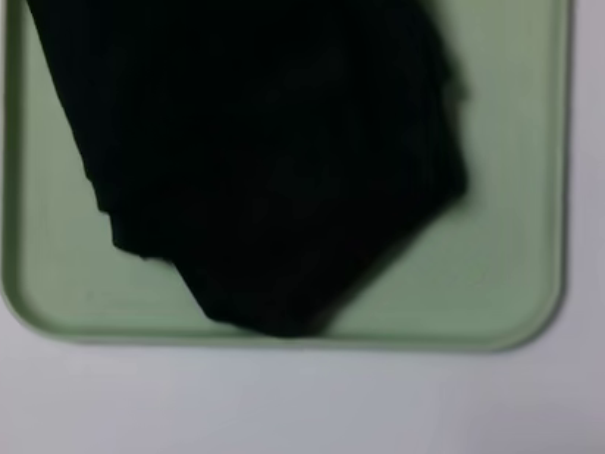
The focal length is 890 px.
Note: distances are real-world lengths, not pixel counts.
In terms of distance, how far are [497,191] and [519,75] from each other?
0.179 feet

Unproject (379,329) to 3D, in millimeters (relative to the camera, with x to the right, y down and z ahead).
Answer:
(36, 49, 419)

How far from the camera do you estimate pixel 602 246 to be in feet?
1.363

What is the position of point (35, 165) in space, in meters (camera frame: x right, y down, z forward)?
(-0.132, -0.030, 0.447)

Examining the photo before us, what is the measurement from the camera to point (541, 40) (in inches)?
16.48

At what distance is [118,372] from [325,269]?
0.118 m

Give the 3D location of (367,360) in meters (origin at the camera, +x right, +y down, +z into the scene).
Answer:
(0.031, 0.064, 0.424)

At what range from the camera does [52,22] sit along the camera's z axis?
39.9 cm

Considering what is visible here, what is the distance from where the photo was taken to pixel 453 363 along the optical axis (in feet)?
1.377

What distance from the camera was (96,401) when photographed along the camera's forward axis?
0.438 metres

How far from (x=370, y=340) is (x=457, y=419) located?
0.055 meters

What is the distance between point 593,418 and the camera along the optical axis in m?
0.410

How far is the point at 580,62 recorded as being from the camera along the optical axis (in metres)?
0.422

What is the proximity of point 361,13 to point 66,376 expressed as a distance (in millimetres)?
224

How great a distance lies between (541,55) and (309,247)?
140 millimetres

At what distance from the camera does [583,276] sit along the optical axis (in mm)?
416

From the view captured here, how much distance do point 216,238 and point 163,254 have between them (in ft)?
0.095

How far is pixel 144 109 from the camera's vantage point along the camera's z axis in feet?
1.273
